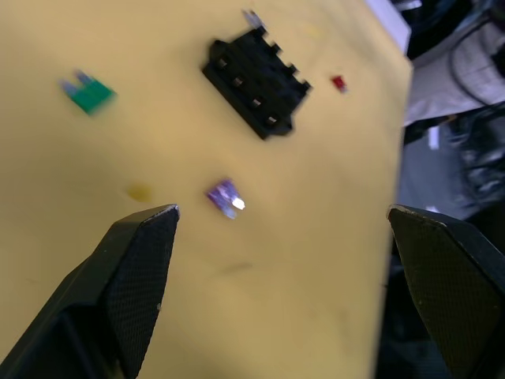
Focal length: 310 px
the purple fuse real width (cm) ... 2
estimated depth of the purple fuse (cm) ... 18
